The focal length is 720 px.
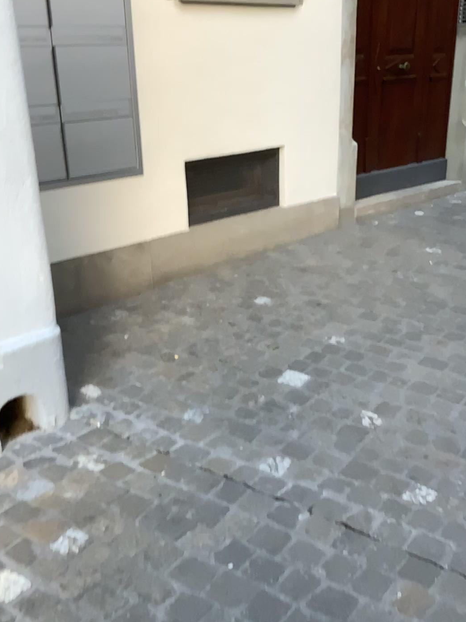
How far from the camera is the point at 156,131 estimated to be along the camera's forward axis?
3.65m

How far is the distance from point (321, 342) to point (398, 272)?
1.08 meters

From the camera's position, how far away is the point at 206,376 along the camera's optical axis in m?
2.91

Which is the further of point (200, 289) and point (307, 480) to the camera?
point (200, 289)

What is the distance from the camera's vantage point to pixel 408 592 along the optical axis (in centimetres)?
176

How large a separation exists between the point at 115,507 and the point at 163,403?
2.16ft

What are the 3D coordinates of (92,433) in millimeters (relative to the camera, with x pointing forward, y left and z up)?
(2531, 496, -434)

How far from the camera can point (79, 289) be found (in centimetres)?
352

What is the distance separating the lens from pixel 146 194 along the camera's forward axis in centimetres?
369

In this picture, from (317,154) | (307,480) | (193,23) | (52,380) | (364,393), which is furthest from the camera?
(317,154)

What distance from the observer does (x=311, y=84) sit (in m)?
4.40

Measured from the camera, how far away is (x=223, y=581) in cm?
181

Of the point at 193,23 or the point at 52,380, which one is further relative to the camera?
the point at 193,23

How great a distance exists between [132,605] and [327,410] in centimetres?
113

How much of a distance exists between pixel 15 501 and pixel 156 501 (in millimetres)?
425

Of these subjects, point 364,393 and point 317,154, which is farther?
point 317,154

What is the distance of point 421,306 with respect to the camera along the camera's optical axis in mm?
3547

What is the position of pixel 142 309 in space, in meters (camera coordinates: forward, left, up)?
(3.58, 0.45, 0.01)

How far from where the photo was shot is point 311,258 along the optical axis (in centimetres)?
430

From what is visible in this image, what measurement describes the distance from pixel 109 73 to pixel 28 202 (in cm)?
129

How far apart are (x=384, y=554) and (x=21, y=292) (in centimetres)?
139

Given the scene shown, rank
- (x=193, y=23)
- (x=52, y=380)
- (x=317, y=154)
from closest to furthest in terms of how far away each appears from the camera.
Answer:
(x=52, y=380)
(x=193, y=23)
(x=317, y=154)

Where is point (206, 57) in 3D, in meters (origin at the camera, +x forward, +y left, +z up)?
(3.79, 0.14, 1.32)
